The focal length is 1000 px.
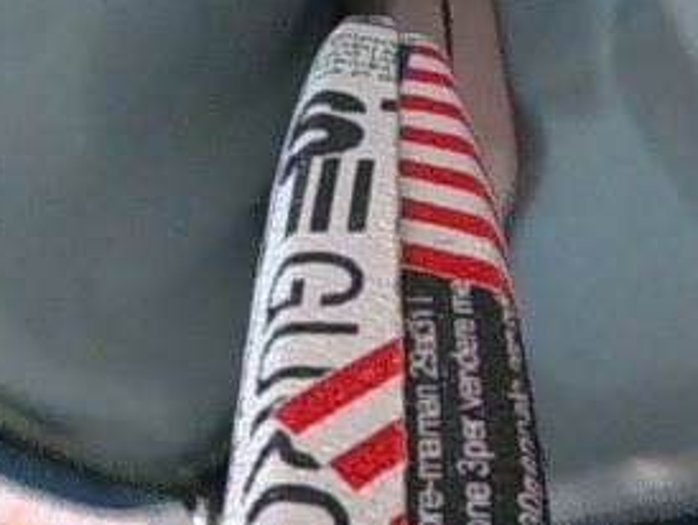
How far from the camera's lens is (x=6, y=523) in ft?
2.749

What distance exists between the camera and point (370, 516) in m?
0.070

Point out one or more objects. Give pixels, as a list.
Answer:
- white printed packet (380, 388)

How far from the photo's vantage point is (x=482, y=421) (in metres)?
0.079

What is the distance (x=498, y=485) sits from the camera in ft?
0.246

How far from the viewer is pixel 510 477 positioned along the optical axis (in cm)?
7.6

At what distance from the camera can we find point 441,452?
7.6 centimetres
